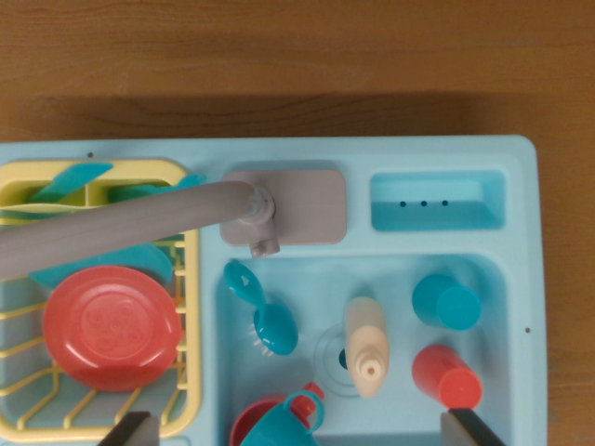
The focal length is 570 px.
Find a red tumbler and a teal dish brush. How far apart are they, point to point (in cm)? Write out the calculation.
Red tumbler: pixel (448, 376), depth ≈ 39.3 cm
Teal dish brush: pixel (264, 311), depth ≈ 41.1 cm
Gap in the image plane ≈ 13.5 cm
Depth gap = 41.1 - 39.3 = 1.8 cm
Straight-line distance = √(gap in the image plane² + depth gap²) = √(13.5² + 1.8²) = 13.6 cm
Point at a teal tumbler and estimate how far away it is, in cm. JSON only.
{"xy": [447, 303], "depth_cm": 39.4}
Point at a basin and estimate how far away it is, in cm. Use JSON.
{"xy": [496, 269], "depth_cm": 39.7}
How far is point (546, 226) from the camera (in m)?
0.493
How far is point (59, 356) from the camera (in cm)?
42.2
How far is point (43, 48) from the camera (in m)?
0.481
